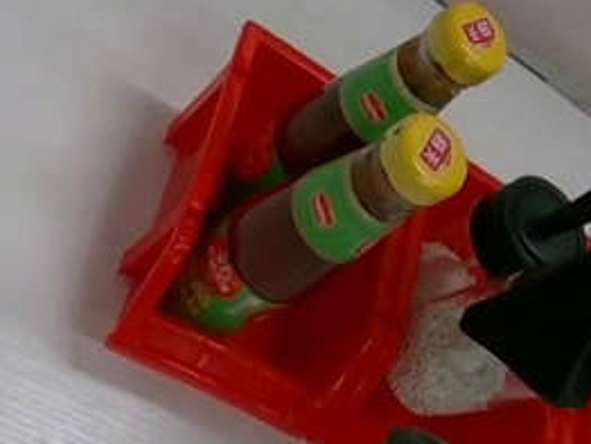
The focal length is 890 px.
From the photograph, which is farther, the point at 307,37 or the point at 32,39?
the point at 307,37

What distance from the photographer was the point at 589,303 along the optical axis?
1.220 ft

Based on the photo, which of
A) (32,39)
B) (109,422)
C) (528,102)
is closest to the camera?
(109,422)

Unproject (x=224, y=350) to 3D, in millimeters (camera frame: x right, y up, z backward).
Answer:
(-35, -62, -426)

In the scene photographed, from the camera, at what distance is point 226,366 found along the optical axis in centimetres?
42.9

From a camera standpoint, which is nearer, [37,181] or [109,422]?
[109,422]

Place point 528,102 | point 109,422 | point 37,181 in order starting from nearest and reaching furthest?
point 109,422
point 37,181
point 528,102

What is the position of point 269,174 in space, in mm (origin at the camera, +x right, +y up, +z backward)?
(-14, 22, -443)

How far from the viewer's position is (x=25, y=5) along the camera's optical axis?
1.621ft

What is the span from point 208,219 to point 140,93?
102 mm

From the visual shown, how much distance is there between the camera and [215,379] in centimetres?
43.1

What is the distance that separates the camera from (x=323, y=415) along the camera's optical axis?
0.449 m

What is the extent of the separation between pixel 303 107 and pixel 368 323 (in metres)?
0.110

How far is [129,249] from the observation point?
0.459 m

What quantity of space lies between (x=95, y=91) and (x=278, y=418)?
0.208 m

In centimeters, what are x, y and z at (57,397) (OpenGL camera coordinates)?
(-11.5, -8.5, -41.3)

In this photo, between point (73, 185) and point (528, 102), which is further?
point (528, 102)

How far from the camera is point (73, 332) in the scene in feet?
1.417

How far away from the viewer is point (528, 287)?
401 mm

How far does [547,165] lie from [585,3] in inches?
4.77

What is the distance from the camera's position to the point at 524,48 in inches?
29.75

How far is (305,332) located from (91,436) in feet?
0.439

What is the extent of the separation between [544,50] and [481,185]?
264 millimetres
